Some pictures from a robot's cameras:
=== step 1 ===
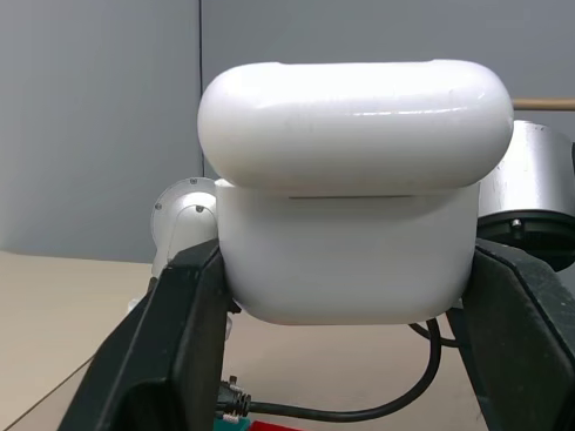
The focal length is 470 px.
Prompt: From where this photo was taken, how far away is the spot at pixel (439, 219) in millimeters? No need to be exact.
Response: 83 millimetres.

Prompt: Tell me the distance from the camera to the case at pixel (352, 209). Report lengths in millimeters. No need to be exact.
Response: 84 millimetres.

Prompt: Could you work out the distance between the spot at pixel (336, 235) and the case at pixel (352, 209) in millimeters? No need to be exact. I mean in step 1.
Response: 6 millimetres.

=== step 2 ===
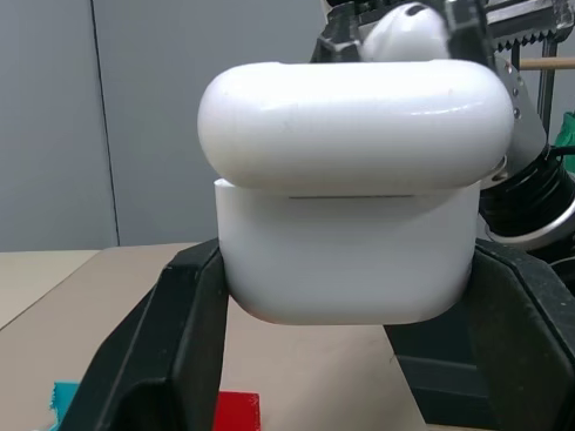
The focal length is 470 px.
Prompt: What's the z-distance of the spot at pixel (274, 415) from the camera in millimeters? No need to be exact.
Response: 321 millimetres.

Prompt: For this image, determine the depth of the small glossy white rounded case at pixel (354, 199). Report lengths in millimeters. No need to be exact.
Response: 83 millimetres.

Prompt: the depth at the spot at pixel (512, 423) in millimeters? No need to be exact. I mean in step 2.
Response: 70 millimetres.

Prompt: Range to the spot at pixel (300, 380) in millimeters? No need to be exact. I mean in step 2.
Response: 365 millimetres.

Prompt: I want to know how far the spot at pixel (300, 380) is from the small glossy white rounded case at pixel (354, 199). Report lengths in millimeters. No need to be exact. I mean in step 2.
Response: 312 millimetres.

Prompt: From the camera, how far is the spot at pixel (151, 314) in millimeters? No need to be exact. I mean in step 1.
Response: 69 millimetres.

